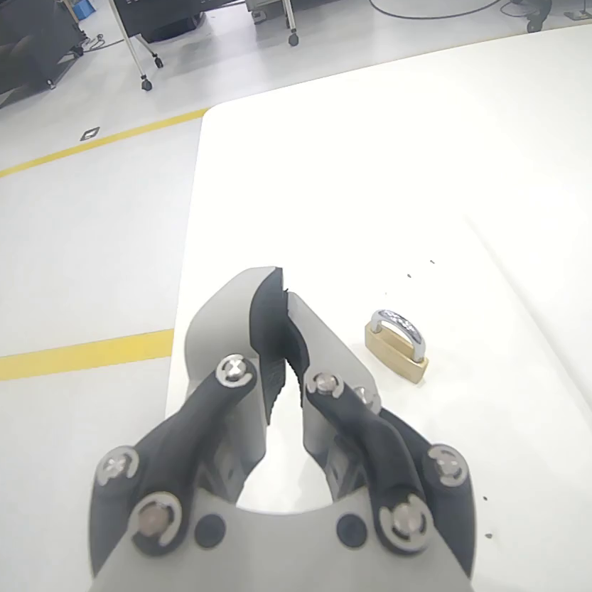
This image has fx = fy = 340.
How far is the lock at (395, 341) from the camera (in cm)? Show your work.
True size ≈ 4.5 cm
Opposite edges: (367, 323), (428, 364)
Size in the image = √((428 - 367)² + (364 - 323)²) = 73 px
Depth = focal length · true size / size in the image = 340 · 4.5 / 73 = 21.0 cm
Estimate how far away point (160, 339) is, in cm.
114.5
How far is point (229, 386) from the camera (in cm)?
8.6
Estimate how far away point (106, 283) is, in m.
1.328
